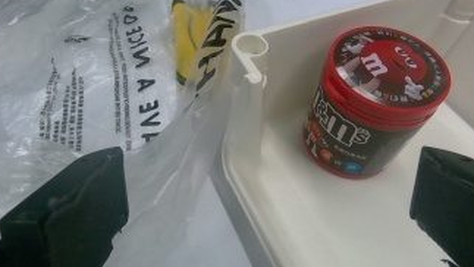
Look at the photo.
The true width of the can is 60 millimeters.
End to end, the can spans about 91 millimeters.
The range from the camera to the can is 157 millimeters.
